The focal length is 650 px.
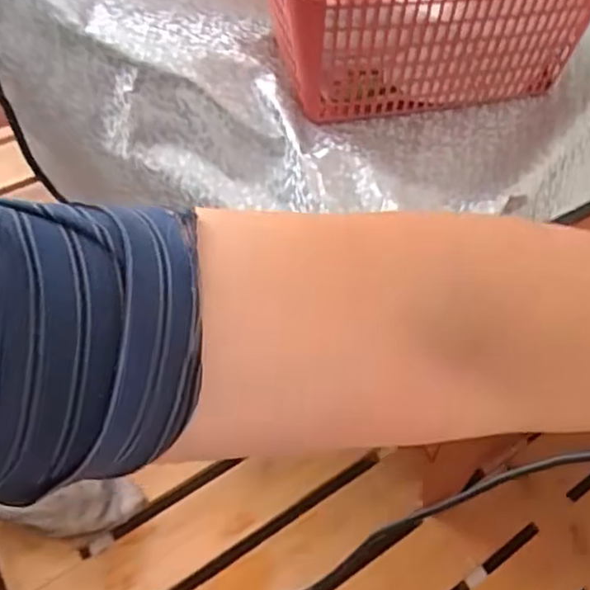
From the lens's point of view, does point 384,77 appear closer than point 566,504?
Yes

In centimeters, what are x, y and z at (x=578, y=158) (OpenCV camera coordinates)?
(26.4, -12.8, 56.8)

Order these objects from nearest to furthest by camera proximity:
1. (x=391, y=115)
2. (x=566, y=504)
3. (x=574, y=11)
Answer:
(x=574, y=11) → (x=391, y=115) → (x=566, y=504)

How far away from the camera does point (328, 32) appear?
1.707ft

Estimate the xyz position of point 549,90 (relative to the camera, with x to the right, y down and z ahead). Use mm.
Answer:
(259, -207, 623)

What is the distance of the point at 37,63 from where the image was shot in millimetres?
702

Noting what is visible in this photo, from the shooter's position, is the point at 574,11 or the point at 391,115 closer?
the point at 574,11

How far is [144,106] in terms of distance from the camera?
2.154 ft

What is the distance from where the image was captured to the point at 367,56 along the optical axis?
1.790ft

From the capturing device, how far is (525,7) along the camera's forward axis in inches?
20.28

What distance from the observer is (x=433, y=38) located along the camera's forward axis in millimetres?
532

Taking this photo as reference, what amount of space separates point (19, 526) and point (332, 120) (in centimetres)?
69.4

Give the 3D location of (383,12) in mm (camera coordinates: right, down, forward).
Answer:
(72, -221, 501)

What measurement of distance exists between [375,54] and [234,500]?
0.654 m

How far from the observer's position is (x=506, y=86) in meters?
0.612

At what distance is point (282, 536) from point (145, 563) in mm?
182

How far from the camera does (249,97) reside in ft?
2.038

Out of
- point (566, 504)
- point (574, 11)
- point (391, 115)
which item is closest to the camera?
point (574, 11)

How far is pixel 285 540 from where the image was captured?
915mm

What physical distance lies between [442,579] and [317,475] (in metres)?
0.224

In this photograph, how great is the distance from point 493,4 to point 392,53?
0.300 ft

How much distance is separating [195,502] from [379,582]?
0.282 m
